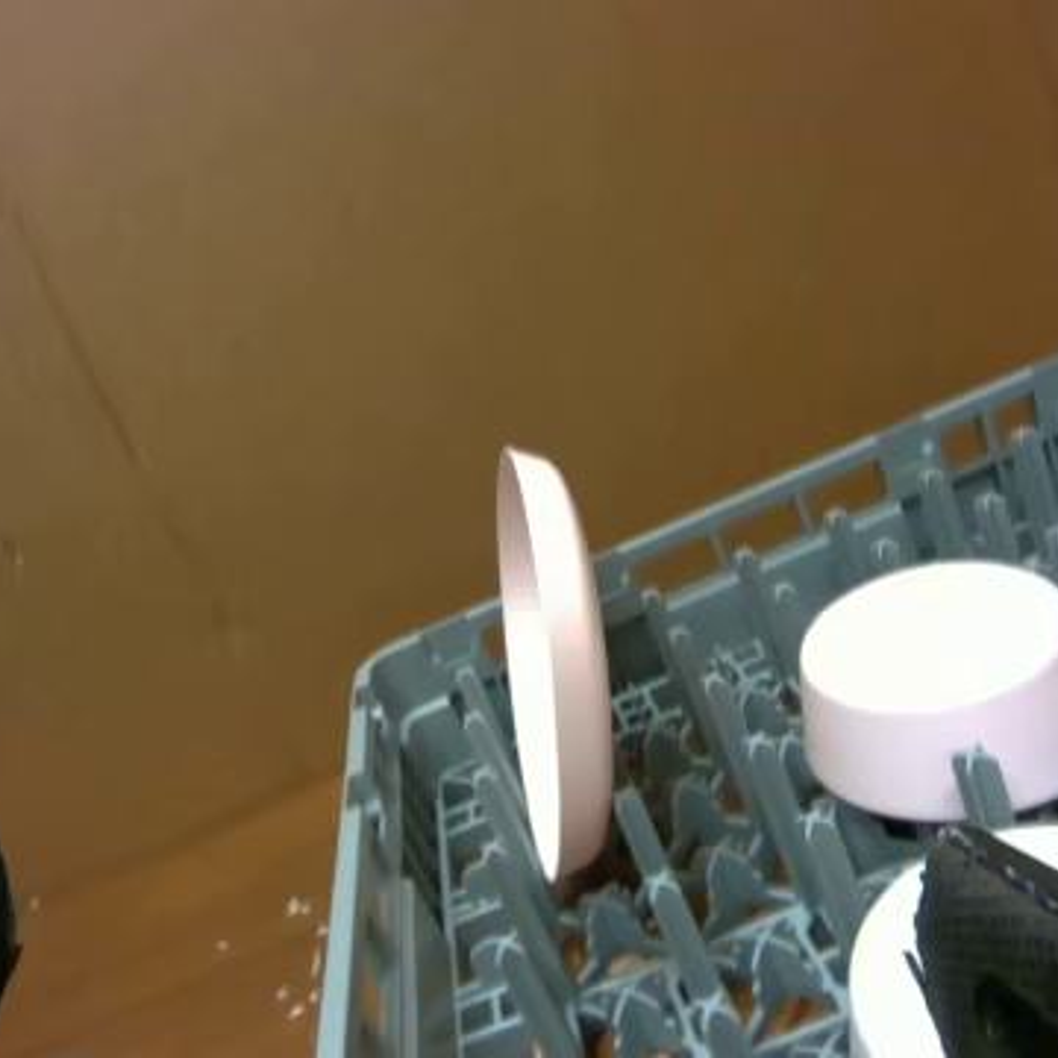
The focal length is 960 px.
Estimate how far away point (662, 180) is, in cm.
58.2
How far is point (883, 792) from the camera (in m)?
0.345
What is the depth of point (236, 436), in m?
0.602
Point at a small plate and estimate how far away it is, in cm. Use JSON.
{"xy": [559, 703], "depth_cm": 32.4}
